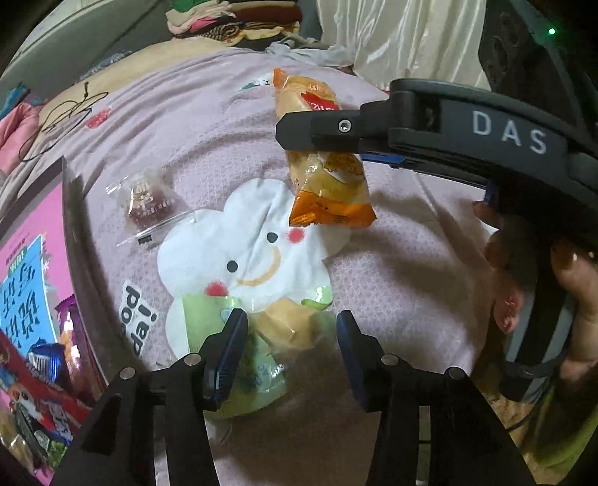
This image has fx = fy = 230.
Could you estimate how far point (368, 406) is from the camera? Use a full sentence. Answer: Point (368, 406) has a depth from the camera of 62 mm.
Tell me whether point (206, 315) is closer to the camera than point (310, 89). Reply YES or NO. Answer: NO
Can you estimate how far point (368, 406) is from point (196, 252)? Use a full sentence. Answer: The distance from point (196, 252) to point (368, 406) is 125 mm.
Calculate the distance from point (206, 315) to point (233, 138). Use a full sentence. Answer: The distance separating point (206, 315) and point (233, 138) is roughly 143 mm.
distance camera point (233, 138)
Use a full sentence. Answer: The camera sees point (233, 138) at a depth of 173 mm.
